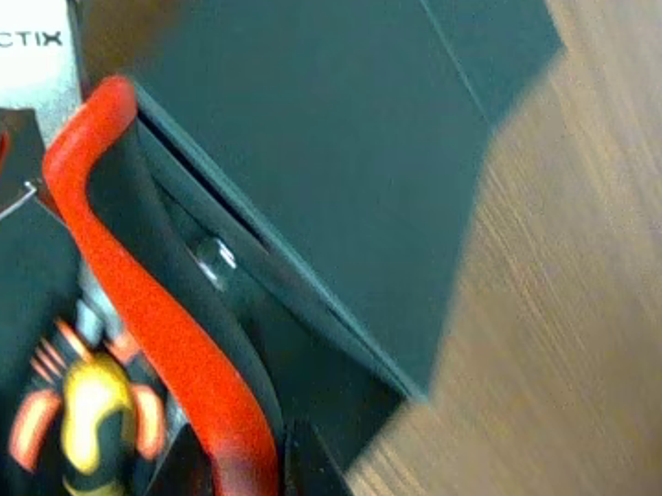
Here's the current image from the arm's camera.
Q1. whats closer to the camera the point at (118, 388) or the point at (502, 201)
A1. the point at (118, 388)

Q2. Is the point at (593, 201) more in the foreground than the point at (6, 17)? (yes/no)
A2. no

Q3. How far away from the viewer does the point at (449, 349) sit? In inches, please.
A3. 16.6 inches

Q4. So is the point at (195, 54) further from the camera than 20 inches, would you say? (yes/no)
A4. no

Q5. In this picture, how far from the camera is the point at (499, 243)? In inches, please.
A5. 16.7 inches

